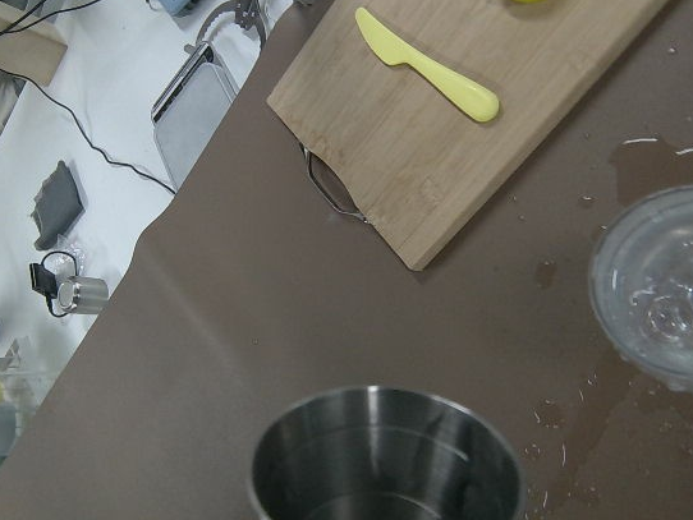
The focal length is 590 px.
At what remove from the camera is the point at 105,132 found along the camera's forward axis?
3.173 feet

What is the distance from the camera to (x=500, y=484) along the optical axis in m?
0.206

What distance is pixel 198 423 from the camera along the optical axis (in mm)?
601

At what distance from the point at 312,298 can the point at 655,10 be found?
13.18 inches

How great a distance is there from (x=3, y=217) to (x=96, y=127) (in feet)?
1.108

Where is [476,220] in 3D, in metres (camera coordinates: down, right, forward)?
(-0.030, 0.098, 0.452)

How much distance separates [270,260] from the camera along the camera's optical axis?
57.0 centimetres

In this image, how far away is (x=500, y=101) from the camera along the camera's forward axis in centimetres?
43.4

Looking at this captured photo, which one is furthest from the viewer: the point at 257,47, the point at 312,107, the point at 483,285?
the point at 257,47

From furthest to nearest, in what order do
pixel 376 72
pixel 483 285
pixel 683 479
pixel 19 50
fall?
1. pixel 19 50
2. pixel 376 72
3. pixel 483 285
4. pixel 683 479

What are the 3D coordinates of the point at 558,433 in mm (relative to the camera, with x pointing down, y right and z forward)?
(115, 140, 399)

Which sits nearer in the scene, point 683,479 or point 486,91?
point 683,479

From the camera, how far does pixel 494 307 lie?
1.429 feet

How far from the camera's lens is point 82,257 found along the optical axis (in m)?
0.958

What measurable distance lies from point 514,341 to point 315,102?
274 mm

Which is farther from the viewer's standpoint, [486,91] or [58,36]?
[58,36]

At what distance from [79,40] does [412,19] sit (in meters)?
0.805

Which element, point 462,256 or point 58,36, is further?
point 58,36

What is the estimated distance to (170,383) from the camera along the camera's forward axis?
0.633 m

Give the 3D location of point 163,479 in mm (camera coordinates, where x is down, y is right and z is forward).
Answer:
(233, -194, 622)

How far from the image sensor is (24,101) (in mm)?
1157

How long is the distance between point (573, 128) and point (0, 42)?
3.255ft

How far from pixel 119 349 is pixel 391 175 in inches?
16.22
